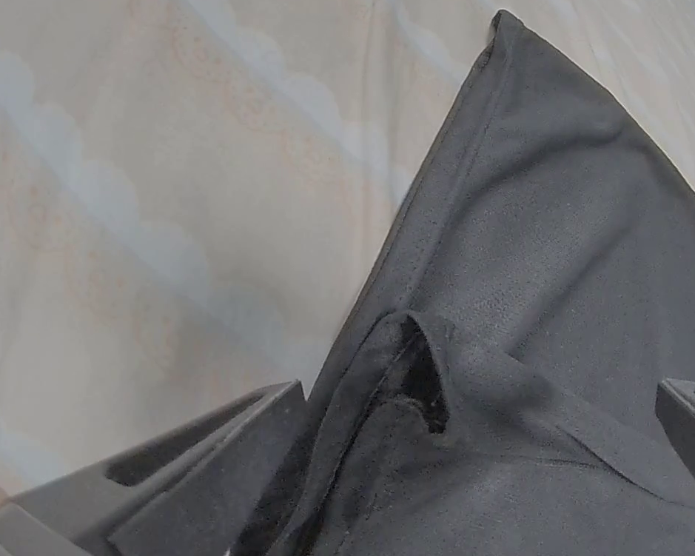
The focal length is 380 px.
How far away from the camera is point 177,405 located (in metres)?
0.12

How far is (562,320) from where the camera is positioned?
0.16 meters

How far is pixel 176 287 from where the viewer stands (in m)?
0.12

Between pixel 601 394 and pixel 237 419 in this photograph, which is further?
pixel 601 394

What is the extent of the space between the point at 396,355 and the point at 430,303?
24 millimetres

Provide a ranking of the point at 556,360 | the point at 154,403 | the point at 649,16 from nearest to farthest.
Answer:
the point at 154,403 → the point at 556,360 → the point at 649,16

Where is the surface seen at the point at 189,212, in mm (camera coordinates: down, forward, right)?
(-19, 125, -52)

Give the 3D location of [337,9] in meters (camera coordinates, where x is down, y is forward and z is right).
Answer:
(-0.120, 0.153, -0.012)

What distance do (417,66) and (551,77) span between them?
87 mm

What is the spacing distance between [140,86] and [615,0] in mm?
432

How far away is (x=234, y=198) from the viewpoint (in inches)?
5.16

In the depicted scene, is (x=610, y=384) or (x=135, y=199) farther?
(x=610, y=384)

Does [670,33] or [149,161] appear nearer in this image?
[149,161]

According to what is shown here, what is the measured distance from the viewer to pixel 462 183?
152 millimetres

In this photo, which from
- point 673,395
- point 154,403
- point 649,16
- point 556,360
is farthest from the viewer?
point 649,16

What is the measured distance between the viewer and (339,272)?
0.14 metres

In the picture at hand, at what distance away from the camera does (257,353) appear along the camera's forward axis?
0.13m

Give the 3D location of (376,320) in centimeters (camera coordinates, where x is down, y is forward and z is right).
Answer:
(1.4, 13.3, 0.9)

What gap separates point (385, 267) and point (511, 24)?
16.5cm

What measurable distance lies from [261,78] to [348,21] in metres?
0.05

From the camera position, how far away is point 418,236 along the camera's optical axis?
14.3 centimetres

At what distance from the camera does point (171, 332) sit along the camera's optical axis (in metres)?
0.12

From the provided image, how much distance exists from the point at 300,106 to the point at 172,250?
7.0cm
